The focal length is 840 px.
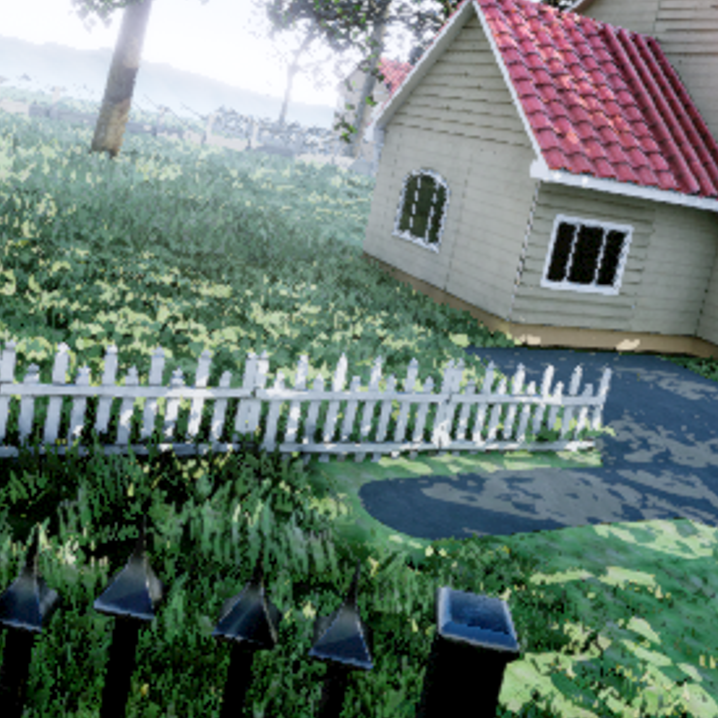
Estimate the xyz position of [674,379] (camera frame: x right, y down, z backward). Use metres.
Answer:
(5.67, 0.25, -15.37)

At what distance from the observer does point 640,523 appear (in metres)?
9.26

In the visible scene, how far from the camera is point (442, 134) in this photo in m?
17.7

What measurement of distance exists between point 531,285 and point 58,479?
10.1m

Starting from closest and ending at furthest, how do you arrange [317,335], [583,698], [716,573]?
[583,698]
[716,573]
[317,335]

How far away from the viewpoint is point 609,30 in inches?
703

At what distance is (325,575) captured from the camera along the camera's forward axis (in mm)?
7057

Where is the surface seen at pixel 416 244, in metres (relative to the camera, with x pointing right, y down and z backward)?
(1.29, -2.67, -18.47)

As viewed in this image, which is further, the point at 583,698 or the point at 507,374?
the point at 507,374

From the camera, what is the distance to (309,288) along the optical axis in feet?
50.0

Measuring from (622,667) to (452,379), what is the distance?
12.3 ft

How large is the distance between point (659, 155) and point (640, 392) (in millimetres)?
5087

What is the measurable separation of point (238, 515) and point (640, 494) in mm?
4925

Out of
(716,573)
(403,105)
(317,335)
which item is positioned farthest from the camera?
(403,105)

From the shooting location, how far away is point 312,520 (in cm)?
801

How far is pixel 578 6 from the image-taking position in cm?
2075

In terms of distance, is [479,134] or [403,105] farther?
[403,105]

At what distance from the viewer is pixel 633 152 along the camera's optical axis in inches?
618

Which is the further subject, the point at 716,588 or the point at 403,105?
the point at 403,105

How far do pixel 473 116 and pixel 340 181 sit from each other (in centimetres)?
2753

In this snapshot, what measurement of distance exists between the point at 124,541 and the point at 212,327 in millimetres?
5452

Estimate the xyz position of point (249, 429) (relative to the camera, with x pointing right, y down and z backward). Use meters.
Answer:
(-1.11, 0.64, -8.66)

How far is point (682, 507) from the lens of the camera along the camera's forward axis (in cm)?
989
